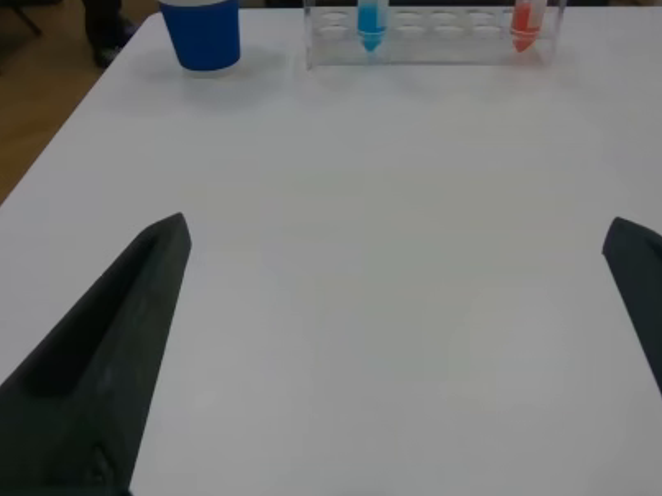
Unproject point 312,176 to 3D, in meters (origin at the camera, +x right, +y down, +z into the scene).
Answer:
(-0.012, -0.052, 0.386)

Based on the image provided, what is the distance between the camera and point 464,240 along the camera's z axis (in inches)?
13.02

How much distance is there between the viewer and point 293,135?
1.402ft

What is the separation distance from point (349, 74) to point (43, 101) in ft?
6.26

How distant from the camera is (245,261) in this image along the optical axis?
324 millimetres

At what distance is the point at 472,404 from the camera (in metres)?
0.25

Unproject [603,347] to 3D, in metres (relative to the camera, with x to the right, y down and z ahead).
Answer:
(0.141, 0.051, 0.267)

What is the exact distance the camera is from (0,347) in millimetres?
284

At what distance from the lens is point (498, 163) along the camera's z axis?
0.39m

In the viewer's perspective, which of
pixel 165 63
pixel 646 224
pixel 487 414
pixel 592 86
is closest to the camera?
pixel 487 414

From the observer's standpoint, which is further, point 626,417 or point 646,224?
point 646,224

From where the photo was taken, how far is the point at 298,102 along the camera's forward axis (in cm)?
46.7

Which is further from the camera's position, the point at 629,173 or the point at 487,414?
the point at 629,173

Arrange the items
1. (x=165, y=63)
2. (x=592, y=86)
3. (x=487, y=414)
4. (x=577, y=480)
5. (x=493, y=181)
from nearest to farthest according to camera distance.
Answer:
(x=577, y=480) < (x=487, y=414) < (x=493, y=181) < (x=592, y=86) < (x=165, y=63)

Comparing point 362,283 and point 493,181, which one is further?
point 493,181

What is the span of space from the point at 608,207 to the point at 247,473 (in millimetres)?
283

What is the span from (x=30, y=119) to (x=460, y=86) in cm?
188.6

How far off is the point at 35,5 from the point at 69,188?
299.7 cm

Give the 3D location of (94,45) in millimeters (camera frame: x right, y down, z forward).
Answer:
(-955, -821, 2193)

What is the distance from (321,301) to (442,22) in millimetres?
417

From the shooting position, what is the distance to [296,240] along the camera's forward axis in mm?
336

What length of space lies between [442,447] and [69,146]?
0.36 metres

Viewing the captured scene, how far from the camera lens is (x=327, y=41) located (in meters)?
0.53
